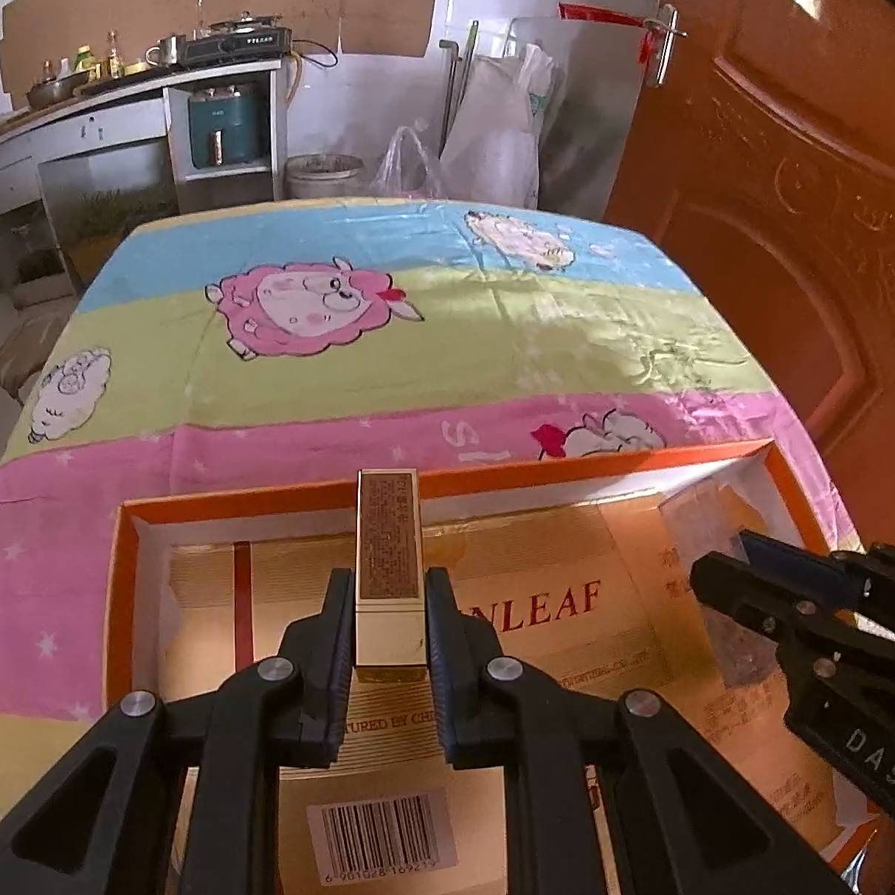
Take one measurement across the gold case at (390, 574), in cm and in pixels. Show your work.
Physical span ≈ 1.8 cm
Endpoints: (355, 575), (424, 574)
Span in the image = sqrt((424 - 355)^2 + (575 - 574)^2) = 69 px
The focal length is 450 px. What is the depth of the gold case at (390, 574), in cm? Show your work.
Distance = focal length * physical span / span in the image = 450 * 1.8 / 69 = 11.7 cm
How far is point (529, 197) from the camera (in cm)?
107.5
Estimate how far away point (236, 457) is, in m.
0.188
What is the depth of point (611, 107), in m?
0.868
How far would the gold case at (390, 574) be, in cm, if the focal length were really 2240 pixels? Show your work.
Distance = focal length * physical span / span in the image = 2240 * 1.8 / 69 = 58.4 cm
